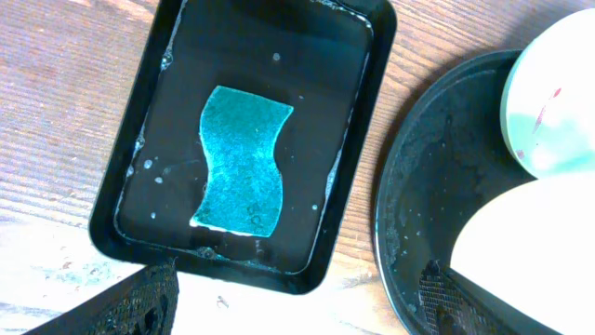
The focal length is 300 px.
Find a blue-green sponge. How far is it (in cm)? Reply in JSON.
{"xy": [240, 163], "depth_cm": 26.8}
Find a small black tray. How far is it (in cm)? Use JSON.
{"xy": [316, 102], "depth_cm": 28.6}
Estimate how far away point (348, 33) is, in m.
0.290
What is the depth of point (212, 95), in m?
0.262
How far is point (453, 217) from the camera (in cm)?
32.8
